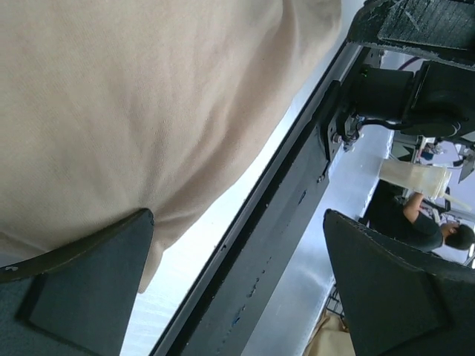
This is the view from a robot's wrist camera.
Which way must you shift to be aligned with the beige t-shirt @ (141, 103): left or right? Left
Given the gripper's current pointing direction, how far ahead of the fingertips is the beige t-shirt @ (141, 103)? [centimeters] About 2.6 cm
